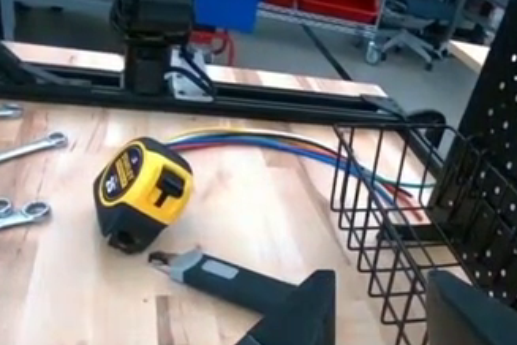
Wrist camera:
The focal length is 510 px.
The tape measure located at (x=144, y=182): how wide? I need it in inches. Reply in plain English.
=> The tape measure located at (x=144, y=182) is roughly 3.4 inches across.
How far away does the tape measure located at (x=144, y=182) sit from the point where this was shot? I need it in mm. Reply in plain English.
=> Relative to the camera, the tape measure located at (x=144, y=182) sits at a depth of 408 millimetres.
